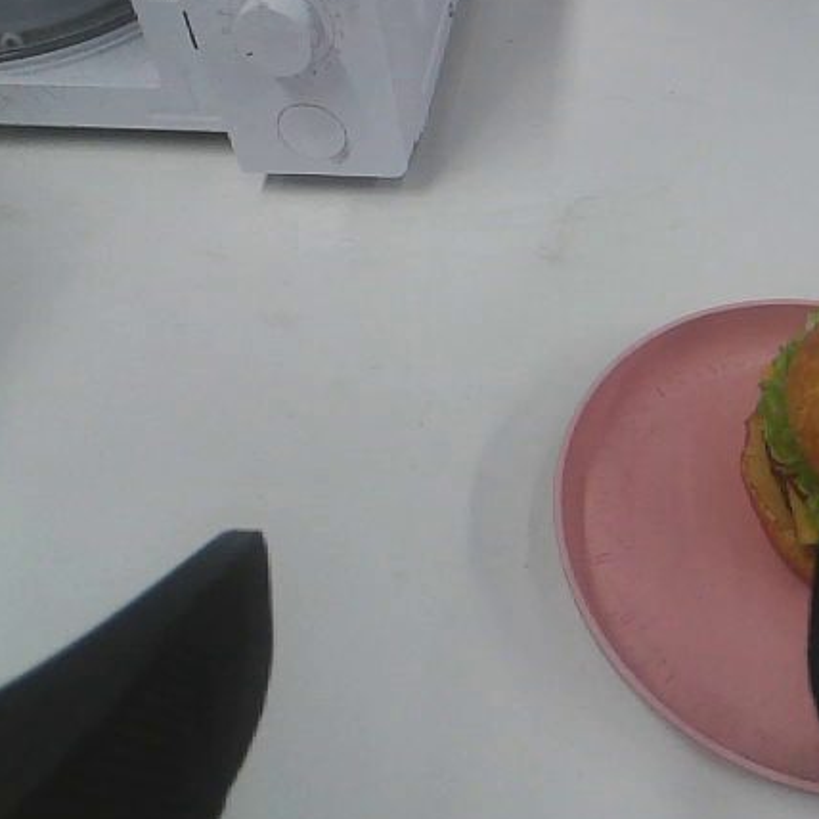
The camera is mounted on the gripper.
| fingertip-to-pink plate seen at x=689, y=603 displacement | 6.1 cm to the right, 15.3 cm down, 20.9 cm forward |
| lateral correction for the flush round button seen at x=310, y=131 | 11.3 cm to the left |
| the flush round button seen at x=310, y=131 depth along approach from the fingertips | 41.1 cm |
